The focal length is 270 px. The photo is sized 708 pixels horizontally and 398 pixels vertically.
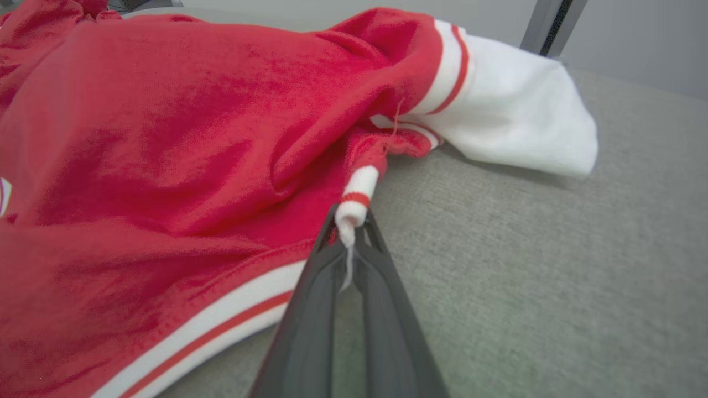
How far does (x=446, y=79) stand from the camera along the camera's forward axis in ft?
0.354

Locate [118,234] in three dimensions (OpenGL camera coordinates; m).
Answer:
(-0.080, -0.013, -0.090)

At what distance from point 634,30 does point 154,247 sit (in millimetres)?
590

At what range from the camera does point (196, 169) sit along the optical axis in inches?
4.03

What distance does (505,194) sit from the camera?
12.6cm

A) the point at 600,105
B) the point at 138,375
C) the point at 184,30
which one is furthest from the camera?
the point at 600,105

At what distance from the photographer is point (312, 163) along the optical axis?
0.117 metres

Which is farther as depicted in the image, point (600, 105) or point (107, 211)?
point (600, 105)

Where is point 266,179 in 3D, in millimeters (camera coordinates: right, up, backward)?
(-33, 7, -104)

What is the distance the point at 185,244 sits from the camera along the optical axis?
3.76 inches

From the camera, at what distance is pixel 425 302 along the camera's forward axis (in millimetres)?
99

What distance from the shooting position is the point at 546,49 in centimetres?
43.1

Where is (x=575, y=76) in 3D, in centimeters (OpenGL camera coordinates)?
(16.7, 9.0, -19.6)

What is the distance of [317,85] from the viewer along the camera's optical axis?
0.125 meters

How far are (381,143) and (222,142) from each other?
0.063 metres

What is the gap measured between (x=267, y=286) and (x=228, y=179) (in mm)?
44

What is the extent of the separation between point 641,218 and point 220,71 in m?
0.193

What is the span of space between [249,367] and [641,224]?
17.0 cm

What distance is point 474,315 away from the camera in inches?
3.73

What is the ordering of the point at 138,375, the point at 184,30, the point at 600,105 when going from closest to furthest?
the point at 138,375, the point at 184,30, the point at 600,105

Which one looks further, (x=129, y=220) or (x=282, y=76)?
(x=282, y=76)

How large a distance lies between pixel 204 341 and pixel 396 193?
94 mm
